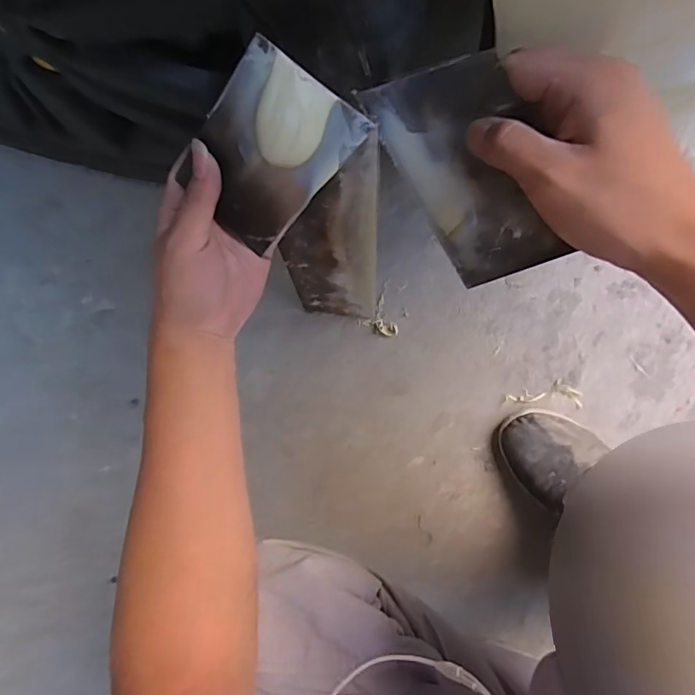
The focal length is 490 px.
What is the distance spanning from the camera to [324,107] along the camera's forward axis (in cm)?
26.2

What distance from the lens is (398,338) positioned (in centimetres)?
61.3

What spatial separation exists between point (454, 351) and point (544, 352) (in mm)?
107

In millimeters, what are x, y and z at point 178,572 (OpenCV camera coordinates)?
(-102, 135, 294)

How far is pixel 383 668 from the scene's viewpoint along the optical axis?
347mm

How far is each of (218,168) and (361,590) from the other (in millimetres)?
318

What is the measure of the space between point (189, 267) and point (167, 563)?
181 mm

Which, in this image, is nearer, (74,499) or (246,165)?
(246,165)

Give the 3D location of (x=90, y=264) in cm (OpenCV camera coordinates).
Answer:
(-34.8, -11.3, 66.4)

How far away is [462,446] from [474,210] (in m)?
0.38

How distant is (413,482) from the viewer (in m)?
0.61

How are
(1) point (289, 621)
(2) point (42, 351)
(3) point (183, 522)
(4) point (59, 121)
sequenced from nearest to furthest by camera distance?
(3) point (183, 522) < (1) point (289, 621) < (4) point (59, 121) < (2) point (42, 351)

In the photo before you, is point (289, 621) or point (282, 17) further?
point (289, 621)

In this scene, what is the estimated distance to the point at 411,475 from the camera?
0.61 m

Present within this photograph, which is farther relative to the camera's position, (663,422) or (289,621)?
(663,422)

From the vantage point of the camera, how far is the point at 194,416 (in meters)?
0.32

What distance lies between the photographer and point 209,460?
1.057ft

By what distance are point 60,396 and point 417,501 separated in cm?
49.0

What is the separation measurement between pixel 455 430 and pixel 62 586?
0.56 metres

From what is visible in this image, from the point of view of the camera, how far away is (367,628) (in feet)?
1.16

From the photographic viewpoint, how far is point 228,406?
341 millimetres

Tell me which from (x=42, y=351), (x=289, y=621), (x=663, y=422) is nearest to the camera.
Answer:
(x=289, y=621)

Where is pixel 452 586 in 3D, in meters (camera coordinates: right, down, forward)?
(0.130, 0.297, 0.609)
